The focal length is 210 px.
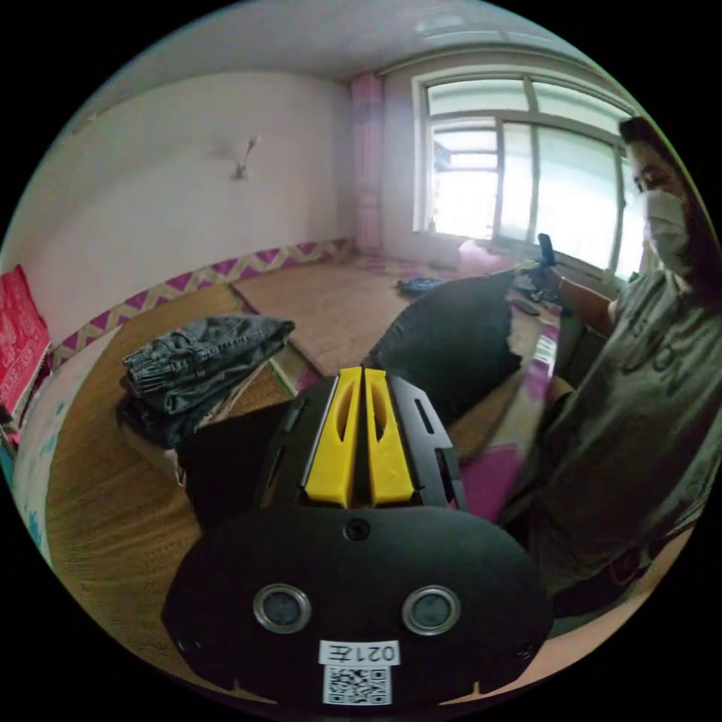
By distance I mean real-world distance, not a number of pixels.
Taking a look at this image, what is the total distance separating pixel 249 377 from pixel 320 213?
1.875 m

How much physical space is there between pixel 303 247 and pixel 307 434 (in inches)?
80.63

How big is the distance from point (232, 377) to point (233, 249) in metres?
1.536

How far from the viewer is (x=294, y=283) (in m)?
1.171

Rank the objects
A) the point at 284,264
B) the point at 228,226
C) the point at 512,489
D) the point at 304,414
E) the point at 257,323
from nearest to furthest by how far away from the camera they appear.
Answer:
1. the point at 304,414
2. the point at 512,489
3. the point at 257,323
4. the point at 228,226
5. the point at 284,264

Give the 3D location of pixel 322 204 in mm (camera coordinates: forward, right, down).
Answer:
(1600, -386, -1502)

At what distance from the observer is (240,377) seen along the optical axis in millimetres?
414

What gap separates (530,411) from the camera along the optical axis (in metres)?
0.396

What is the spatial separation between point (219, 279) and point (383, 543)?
6.236ft

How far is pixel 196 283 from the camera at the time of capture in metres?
1.252

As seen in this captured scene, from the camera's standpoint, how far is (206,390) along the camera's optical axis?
13.21 inches

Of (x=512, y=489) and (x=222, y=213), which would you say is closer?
(x=512, y=489)

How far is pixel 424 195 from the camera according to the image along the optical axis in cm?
138.1

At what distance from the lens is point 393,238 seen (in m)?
1.734

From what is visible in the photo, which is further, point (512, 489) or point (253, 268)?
point (253, 268)

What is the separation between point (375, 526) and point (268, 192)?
204.3 cm

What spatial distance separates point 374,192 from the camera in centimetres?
151.4

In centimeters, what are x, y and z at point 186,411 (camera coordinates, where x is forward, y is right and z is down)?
(29.9, -32.2, 7.7)

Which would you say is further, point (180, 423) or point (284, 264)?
point (284, 264)

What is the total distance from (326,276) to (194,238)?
1.087 meters

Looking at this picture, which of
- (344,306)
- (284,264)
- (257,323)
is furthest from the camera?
(284,264)

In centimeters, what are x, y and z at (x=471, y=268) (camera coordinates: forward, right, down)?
(114.5, 67.4, -62.4)

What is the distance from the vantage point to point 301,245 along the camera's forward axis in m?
1.686
